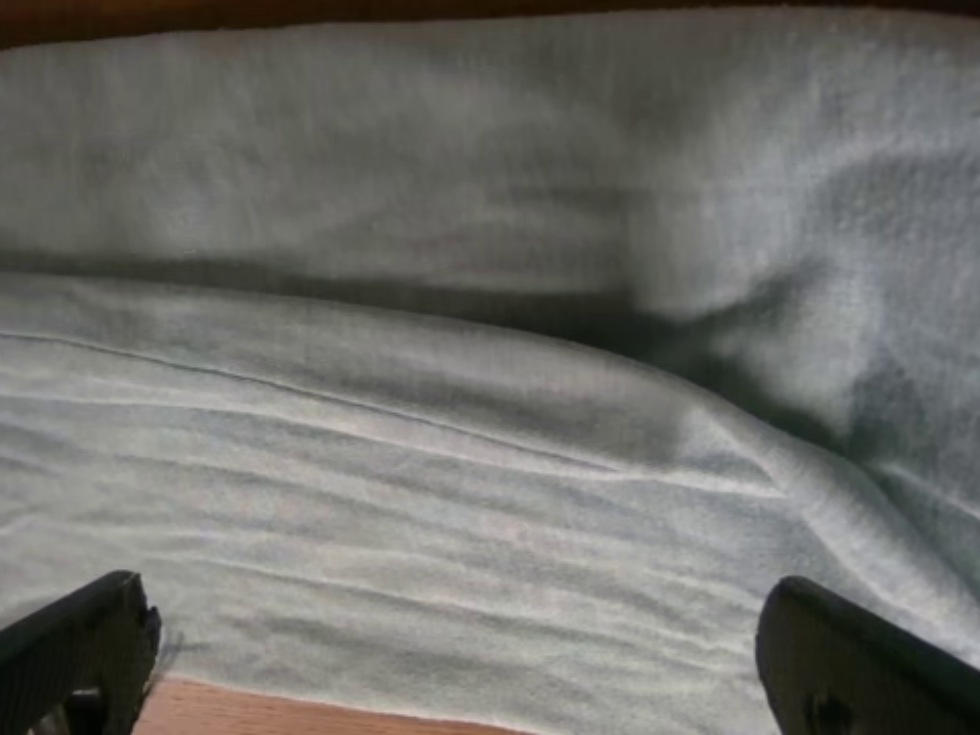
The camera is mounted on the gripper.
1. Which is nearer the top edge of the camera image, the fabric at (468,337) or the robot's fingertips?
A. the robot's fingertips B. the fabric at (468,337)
B
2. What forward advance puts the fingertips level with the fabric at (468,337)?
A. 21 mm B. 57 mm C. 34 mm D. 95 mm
B
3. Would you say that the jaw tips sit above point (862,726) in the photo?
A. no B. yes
B
